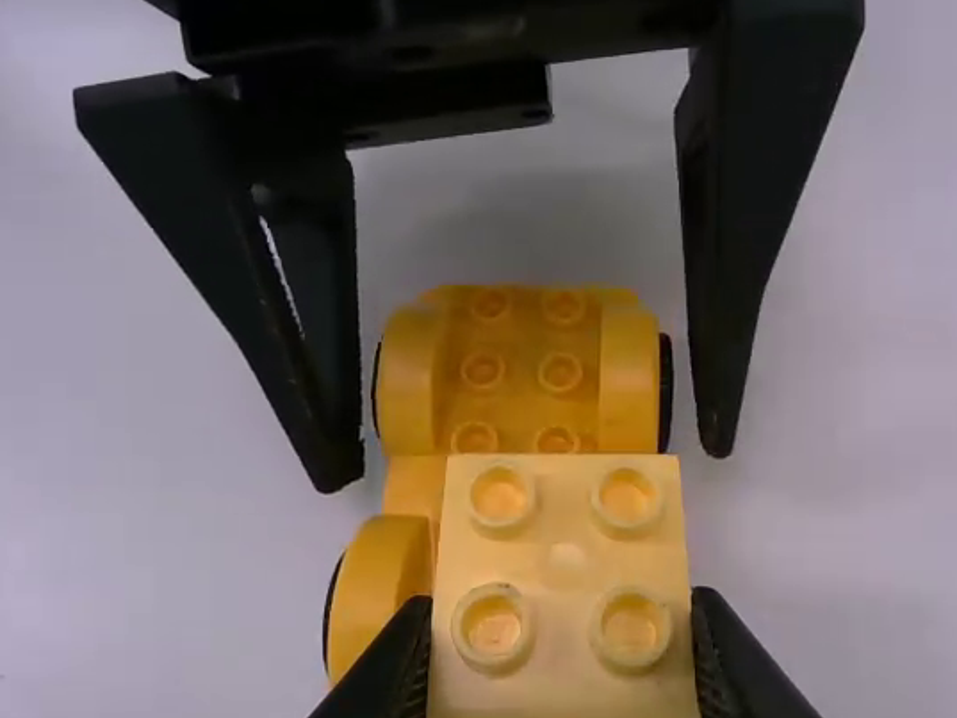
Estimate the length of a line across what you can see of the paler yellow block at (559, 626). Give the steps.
Actual size: about 3.1 cm
Edges: (433, 626), (688, 626)
Size in pixels = 688 - 433 = 255 px
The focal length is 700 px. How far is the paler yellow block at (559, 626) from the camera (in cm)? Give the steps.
Depth = focal length * actual size / size in pixels = 700 * 3.1 / 255 = 8.5 cm
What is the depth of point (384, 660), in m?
0.074
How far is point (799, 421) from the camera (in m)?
0.161
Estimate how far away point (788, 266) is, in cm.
18.1
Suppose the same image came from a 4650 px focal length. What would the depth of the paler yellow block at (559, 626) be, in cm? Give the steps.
Depth = focal length * actual size / size in pixels = 4650 * 3.1 / 255 = 56.5 cm
